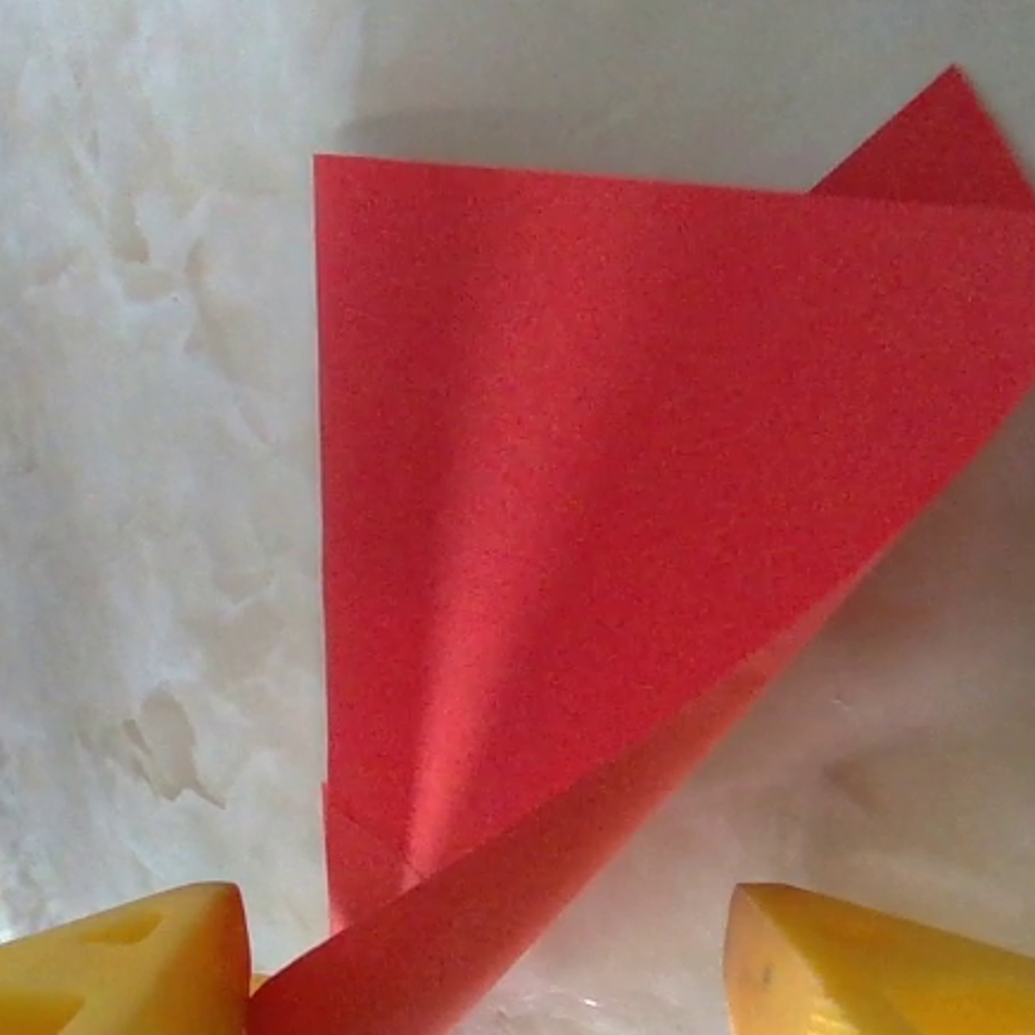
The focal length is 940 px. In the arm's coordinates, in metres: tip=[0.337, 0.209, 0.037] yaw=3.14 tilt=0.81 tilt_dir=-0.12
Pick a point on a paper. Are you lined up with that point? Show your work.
Paper: pixel (637, 414)
Spot straight below the gripper: (630, 833)
Gap right in the picture ≈ -0.003 m
Gap up in the picture ≈ 0.049 m
Picture right, in the arm's axes = (cos(yaw), sin(yaw)) = (cos(3.14), sin(3.14)) = (-1.000, 0.002)
Picture up, in the arm's axes = (-sin(yaw), cos(yaw)) = (-0.002, -1.000)
Move = gap right × picture right + gap up × picture up = -0.003 × (-1.000, 0.002) + 0.049 × (-0.002, -1.000) = (0.003, -0.049) m
Goal = tip + move = (0.337, 0.209) + (0.003, -0.049) = (0.340, 0.160) m
Length of the move = √(0.003² + (-0.049)²) = 0.049 m
Lined up (within 0.02 m)? 0.049 ≥ 0.02, so no
